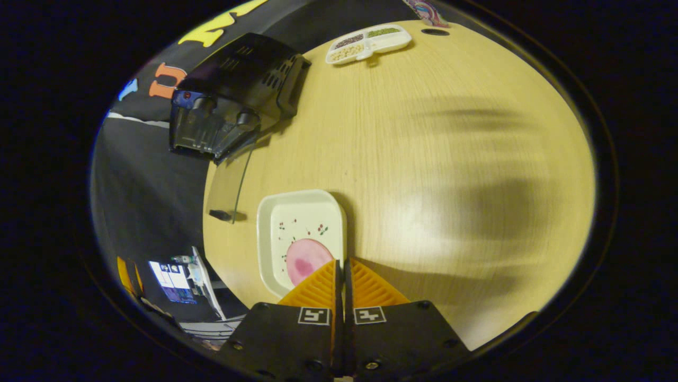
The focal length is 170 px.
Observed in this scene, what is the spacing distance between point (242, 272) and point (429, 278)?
0.35 meters

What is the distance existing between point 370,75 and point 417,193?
181 millimetres

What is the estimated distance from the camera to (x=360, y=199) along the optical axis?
154 mm

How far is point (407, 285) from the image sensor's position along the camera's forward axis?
11.5 centimetres

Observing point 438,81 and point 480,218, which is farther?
point 438,81

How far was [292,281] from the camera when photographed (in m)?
0.17

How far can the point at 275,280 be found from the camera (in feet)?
0.63

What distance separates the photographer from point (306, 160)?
20.3 cm

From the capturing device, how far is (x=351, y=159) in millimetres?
166

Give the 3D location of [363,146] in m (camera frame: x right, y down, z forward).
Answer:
(0.023, -0.054, 0.161)

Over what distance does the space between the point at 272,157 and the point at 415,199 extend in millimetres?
222

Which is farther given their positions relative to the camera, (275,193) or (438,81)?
(275,193)

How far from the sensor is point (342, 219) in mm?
142

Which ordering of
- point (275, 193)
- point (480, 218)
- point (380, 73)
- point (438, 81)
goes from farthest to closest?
1. point (275, 193)
2. point (380, 73)
3. point (438, 81)
4. point (480, 218)

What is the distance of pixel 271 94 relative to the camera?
0.19m

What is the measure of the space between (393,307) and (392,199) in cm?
9.7

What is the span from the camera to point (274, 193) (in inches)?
9.13

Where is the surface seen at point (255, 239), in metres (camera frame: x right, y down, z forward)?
(-0.144, 0.085, 0.252)

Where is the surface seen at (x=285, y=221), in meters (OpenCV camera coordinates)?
(-0.067, 0.037, 0.199)

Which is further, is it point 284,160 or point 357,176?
point 284,160

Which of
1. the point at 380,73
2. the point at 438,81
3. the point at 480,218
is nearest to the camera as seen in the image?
the point at 480,218

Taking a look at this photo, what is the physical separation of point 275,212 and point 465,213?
0.698ft

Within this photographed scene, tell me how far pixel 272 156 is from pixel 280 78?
0.501ft
